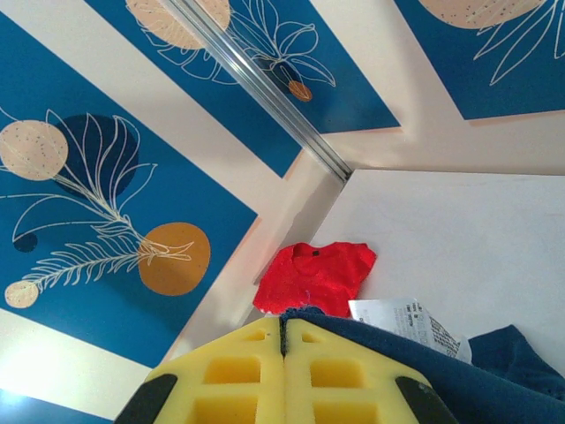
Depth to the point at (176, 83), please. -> Around 69.9 centimetres.
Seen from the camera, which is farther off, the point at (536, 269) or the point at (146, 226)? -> The farther one is the point at (146, 226).
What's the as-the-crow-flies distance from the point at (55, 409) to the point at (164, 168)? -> Somewhere around 50.7 centimetres.
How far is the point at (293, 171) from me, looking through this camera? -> About 87.5 centimetres from the camera.
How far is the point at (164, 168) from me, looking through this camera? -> I'd estimate 70.8 centimetres.
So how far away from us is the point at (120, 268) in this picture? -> I'd say 68.6 centimetres.
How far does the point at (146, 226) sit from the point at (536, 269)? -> 66.7 centimetres or so.
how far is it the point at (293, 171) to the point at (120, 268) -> Estimated: 45.2 centimetres.
